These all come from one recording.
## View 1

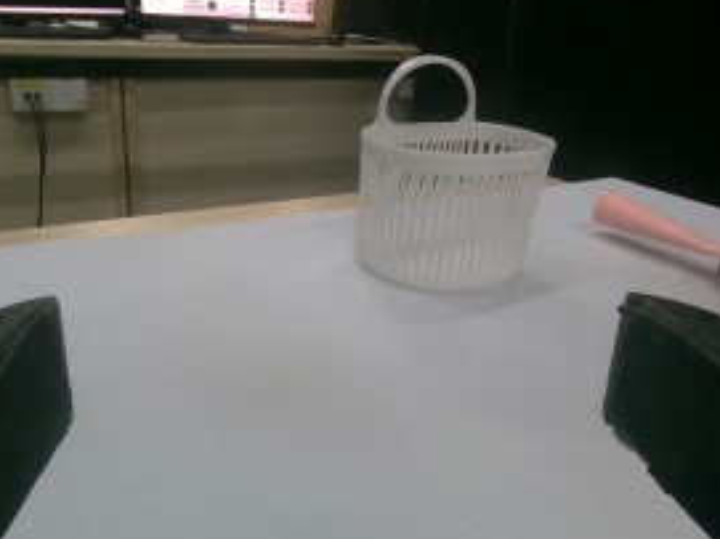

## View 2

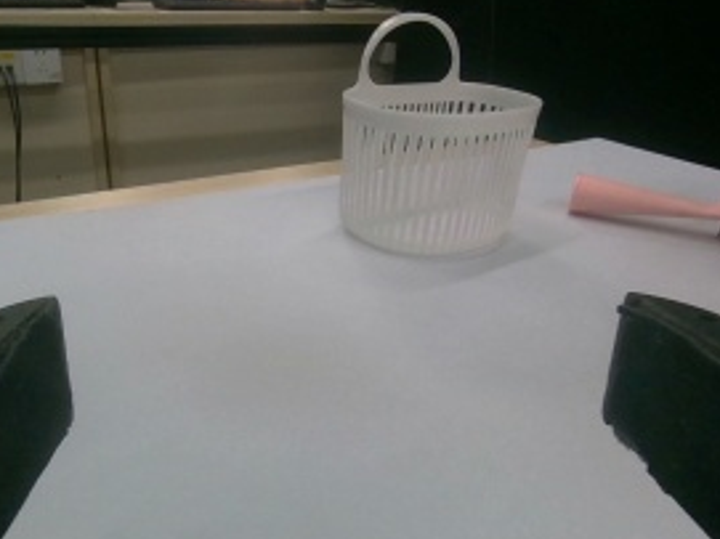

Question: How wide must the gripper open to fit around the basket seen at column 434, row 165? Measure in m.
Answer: 0.120 metres.

